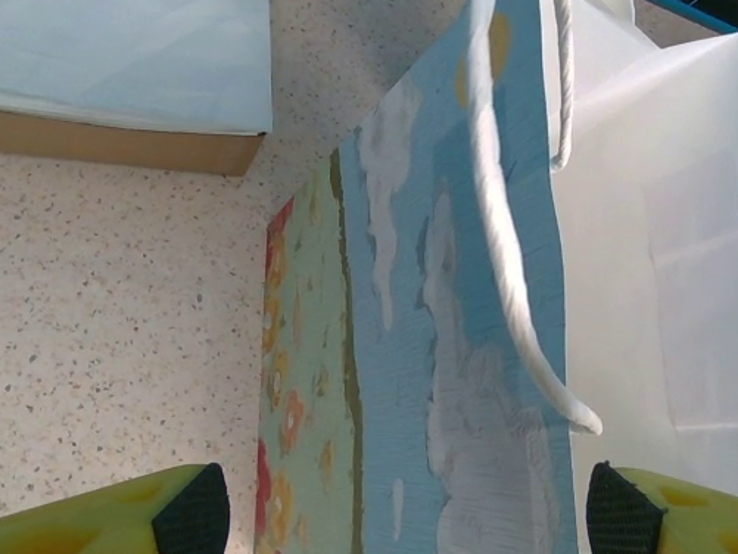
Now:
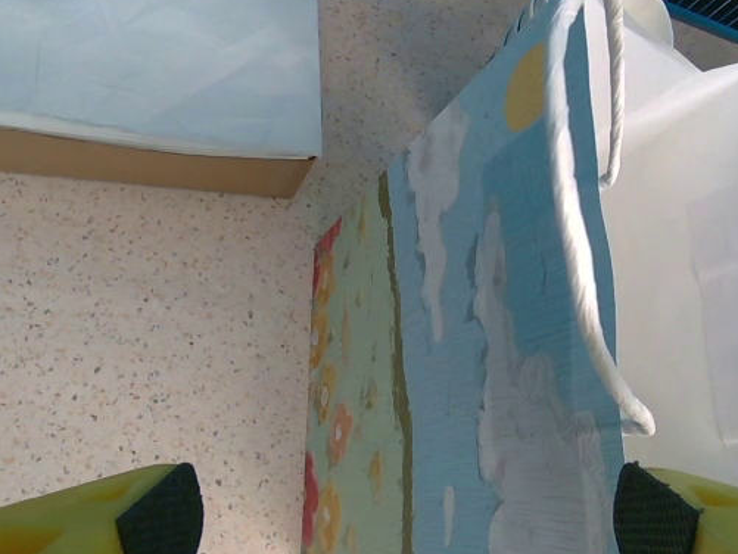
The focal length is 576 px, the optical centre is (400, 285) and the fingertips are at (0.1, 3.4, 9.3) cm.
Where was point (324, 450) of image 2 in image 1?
[277, 438]
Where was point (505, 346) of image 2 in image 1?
[454, 336]
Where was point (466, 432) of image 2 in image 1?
[415, 424]
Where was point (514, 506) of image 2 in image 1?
[462, 502]
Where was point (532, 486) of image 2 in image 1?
[480, 482]
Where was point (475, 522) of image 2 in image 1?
[423, 516]
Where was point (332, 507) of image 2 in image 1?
[284, 496]
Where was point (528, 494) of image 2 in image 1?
[475, 490]
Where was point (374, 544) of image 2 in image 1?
[325, 536]
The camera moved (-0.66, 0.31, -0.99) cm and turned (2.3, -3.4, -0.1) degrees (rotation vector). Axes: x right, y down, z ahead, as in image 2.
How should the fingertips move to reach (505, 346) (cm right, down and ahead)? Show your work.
In image 1: (454, 336)
Lens distortion: small
Corrected for the turn = (454, 336) rotated by (-2.3, 3.4, 0.1) degrees = (489, 360)
Disparity in x = 489 − 505 = -16 px
Pixels from centre = 489 − 400 = 89 px
Depth = (focal length × move right − pixels from centre × move ahead) / disparity = (576 × (-0.66) − 89 × (-0.99)) / (-16) = (-380.16 − (-88.11)) / (-16) = -292.05 / (-16) = 18.3 cm
Right of the camera = (x − centre x) × depth / focal length = (505 − 400) × 18.3 / 576 = 3.3 cm
Down from the camera = (y − centre y) × depth / focal length = (346 − 285) × 18.3 / 576 = 1.9 cm
Offset = (right, down, depth) − fingertips = (3.3, 1.9, 18.3) − (0.1, 3.4, 9.3) = (3.2, -1.5, 9.0) cm
Between the fingers? no
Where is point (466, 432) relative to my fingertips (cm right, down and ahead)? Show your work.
In image 1: (415, 424)
Lens distortion: small
Corrected for the turn = (415, 424) rotated by (-2.3, 3.4, 0.1) degrees = (449, 449)
Disparity in x = 449 − 466 = -17 px
Pixels from centre = 449 − 400 = 49 px
Depth = (focal length × move right − pixels from centre × move ahead) / disparity = (576 × (-0.66) − 49 × (-0.99)) / (-17) = (-380.16 − (-48.51)) / (-17) = -331.65 / (-17) = 19.5 cm
Right of the camera = (x − centre x) × depth / focal length = (466 − 400) × 19.5 / 576 = 2.2 cm
Down from the camera = (y − centre y) × depth / focal length = (432 − 285) × 19.5 / 576 = 5.0 cm
Offset = (right, down, depth) − fingertips = (2.2, 5.0, 19.5) − (0.1, 3.4, 9.3) = (2.1, 1.6, 10.2) cm
Between the fingers? no
